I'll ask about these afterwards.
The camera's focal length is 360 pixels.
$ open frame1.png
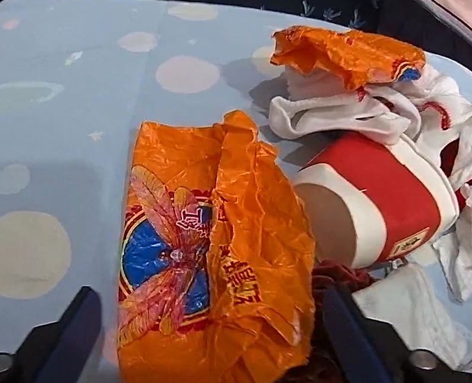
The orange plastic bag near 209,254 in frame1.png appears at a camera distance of 15.0 centimeters.
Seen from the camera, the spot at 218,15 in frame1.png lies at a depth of 33.1 centimeters.
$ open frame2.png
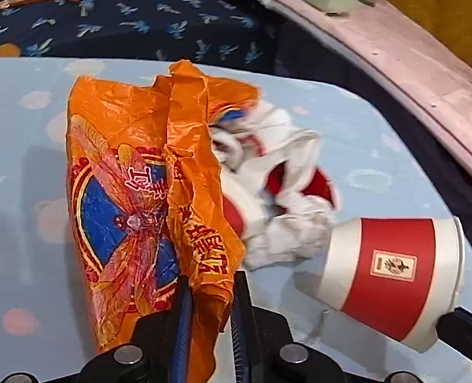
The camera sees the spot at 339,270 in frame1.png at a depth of 15.2 centimeters.
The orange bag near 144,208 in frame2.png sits 14.6 centimeters from the camera.
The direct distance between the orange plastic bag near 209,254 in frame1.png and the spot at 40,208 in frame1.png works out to 9.6 centimeters.
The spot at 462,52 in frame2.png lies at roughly 100.4 centimeters from the camera.
